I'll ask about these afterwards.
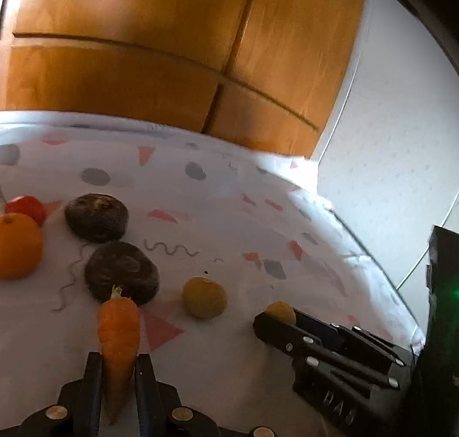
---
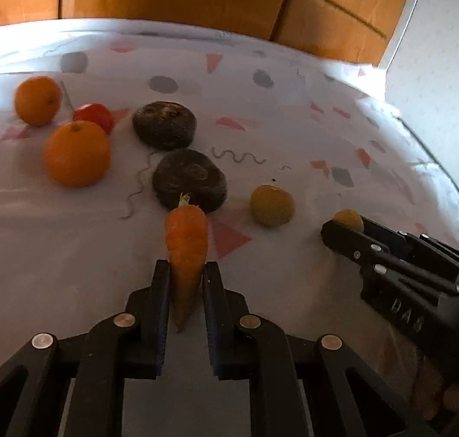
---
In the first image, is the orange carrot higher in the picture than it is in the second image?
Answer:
no
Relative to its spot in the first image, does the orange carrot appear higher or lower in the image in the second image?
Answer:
higher
